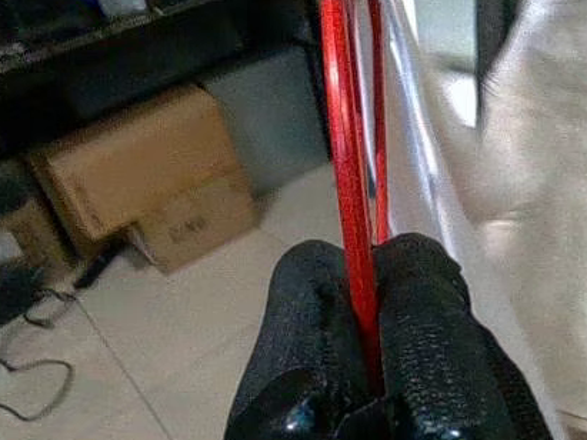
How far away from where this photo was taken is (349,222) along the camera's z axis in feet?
0.241

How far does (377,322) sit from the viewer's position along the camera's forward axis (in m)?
0.072

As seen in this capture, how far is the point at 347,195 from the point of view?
7.3 centimetres

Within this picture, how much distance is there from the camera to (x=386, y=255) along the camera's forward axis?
0.086m

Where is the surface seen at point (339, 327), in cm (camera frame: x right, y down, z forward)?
(0.6, 1.3, 6.9)

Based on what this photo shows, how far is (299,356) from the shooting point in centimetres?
6.5

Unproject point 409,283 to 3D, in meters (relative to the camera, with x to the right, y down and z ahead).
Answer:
(0.015, 0.008, 0.075)

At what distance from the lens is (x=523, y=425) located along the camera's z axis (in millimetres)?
60

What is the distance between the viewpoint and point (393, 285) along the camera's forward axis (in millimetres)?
76

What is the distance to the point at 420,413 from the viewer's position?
0.058 meters

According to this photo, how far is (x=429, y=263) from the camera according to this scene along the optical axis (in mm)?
81
